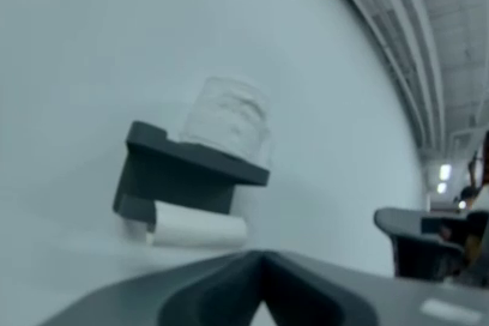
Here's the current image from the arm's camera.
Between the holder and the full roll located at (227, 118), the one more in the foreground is the full roll.
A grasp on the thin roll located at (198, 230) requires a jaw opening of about 1.4 in.
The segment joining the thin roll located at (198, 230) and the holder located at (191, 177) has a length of 4.1 in.
